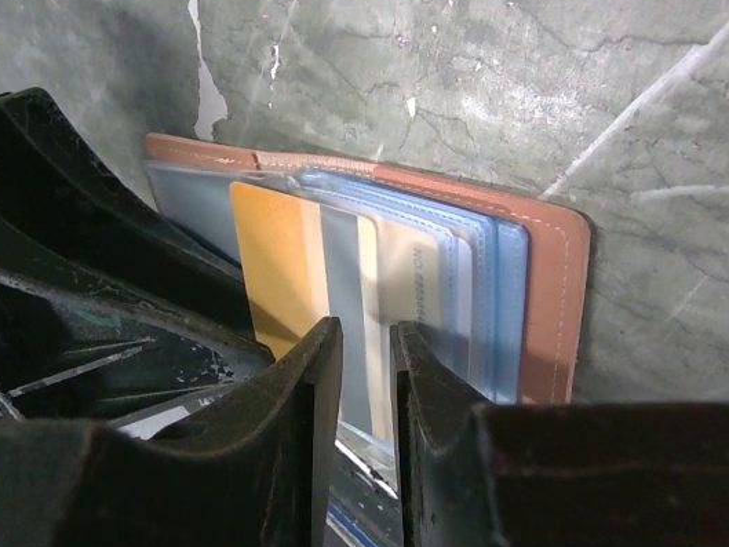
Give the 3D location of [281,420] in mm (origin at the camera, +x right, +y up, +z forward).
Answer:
(-12, -22, 80)

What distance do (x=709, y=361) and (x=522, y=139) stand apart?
58mm

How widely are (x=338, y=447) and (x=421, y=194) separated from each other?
0.149 meters

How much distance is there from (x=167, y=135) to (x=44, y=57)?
11.2 cm

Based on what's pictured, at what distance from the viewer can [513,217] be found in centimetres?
11.8

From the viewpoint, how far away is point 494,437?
0.107ft

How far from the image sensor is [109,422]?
0.183m

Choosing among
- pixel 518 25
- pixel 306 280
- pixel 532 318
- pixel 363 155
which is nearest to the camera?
pixel 518 25

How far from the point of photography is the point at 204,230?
0.198m

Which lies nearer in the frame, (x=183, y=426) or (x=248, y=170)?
(x=183, y=426)

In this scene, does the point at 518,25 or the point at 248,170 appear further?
the point at 248,170

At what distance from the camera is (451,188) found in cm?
12.8

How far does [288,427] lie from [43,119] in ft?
0.528

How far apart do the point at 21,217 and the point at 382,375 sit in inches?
5.15

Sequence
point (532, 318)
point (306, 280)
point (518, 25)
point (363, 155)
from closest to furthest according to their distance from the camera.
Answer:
point (518, 25) → point (532, 318) → point (363, 155) → point (306, 280)

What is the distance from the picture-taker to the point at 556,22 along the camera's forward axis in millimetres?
95

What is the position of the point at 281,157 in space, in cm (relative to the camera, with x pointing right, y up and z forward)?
(-2.5, 3.5, 16.4)

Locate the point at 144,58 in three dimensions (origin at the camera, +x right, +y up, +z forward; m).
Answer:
(-0.081, 0.079, 0.200)

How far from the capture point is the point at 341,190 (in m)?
0.146

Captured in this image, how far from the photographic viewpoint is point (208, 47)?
169 millimetres

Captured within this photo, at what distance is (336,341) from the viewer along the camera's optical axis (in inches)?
5.42

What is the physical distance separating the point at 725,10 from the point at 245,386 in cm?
9.8

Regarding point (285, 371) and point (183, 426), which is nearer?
point (183, 426)
